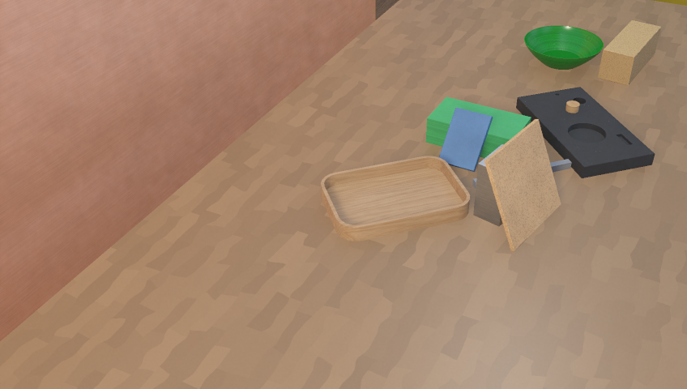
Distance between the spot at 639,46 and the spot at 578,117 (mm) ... 210
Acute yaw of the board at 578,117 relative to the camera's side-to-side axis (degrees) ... 74
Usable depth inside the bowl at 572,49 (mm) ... 32
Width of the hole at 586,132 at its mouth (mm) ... 52
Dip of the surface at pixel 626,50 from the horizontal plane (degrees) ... 1
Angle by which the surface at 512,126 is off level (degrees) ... 0
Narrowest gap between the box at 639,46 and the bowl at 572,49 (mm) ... 10
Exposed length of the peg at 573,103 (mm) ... 10
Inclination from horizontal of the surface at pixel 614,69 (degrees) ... 90
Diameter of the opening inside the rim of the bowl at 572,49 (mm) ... 125
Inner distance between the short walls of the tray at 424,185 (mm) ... 164
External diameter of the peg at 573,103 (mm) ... 19
